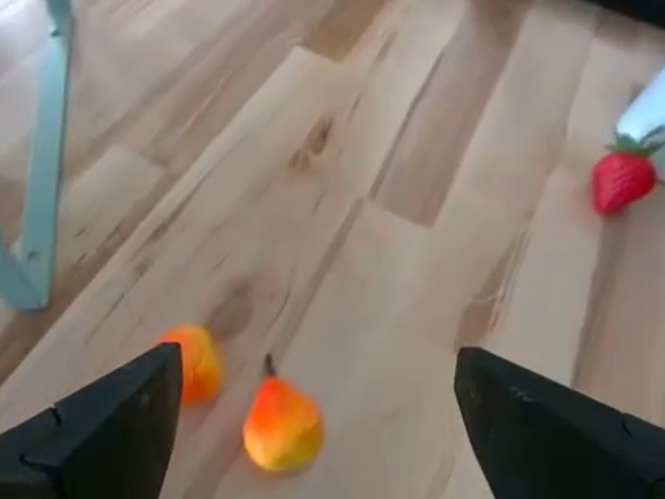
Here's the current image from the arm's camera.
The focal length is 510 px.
If you crop this photo from the bottom edge upward, is the yellow-orange fruit at (199, 358) the last of the two to be cut away, compared with the strawberry at (625, 170)?
no
Reading the scene right to left like a line of text, which comes first, the yellow-orange fruit at (199, 358) or the strawberry at (625, 170)?
the strawberry
